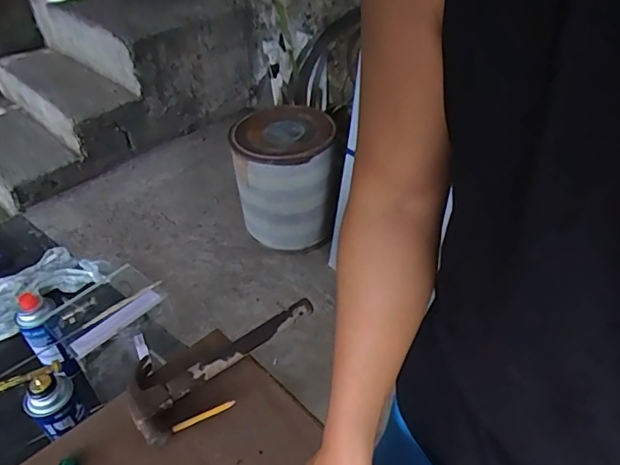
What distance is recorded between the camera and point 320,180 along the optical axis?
1791 millimetres

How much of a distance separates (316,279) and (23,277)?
1.010 meters

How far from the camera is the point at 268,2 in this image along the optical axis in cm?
248.7

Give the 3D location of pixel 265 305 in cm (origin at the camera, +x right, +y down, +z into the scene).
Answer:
(-16.2, 26.3, 177.9)

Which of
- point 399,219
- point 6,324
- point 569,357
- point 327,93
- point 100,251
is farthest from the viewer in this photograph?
point 327,93

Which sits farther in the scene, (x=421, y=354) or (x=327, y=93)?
(x=327, y=93)

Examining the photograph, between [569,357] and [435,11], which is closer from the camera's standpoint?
[435,11]

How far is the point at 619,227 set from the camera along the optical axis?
25.0 centimetres

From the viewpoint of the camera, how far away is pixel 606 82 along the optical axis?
0.721ft

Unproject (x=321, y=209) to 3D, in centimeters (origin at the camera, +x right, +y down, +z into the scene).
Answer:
(4.6, -9.0, 188.7)

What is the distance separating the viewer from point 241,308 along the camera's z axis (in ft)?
5.765

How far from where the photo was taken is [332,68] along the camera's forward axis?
7.507 feet

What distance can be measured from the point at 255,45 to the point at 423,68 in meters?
2.584

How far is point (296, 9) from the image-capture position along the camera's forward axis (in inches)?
90.32

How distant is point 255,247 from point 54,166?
1046 millimetres

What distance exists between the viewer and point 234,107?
2.869m

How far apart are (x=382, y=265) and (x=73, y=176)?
222.8cm

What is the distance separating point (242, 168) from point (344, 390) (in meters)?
1.374

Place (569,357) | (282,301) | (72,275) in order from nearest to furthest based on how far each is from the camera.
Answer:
(569,357)
(72,275)
(282,301)

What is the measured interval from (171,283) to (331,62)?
1.242 metres

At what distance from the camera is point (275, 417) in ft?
2.143

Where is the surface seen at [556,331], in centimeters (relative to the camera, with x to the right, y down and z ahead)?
(15.6, 6.2, 31.2)

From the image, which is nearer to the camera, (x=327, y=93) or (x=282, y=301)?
(x=282, y=301)
